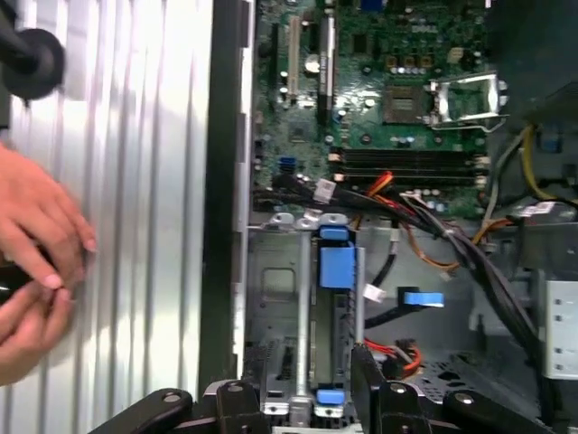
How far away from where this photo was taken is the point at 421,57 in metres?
0.376

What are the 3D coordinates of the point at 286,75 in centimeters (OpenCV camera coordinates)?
(-0.1, -15.2, 37.4)

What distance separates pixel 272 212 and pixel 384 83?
18.0cm

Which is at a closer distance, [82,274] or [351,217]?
[351,217]

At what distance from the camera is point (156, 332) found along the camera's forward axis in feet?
1.294

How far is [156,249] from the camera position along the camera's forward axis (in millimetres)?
399

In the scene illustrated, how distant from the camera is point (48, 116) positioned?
413 mm

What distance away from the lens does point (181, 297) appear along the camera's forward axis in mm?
395

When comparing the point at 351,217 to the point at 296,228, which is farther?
the point at 351,217

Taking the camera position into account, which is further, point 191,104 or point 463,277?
point 191,104

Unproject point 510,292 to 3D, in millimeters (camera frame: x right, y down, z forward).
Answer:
(173, 55, 275)

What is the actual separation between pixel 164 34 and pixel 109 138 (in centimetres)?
13.6

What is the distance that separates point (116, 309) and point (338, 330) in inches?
11.07

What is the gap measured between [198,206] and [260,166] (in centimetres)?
8.5

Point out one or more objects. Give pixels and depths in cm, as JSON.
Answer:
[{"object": "blue plug", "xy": [423, 299], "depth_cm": 20.3}]

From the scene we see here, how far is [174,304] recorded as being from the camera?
395 mm

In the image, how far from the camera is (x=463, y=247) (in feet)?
0.992

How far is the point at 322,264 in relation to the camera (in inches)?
9.17
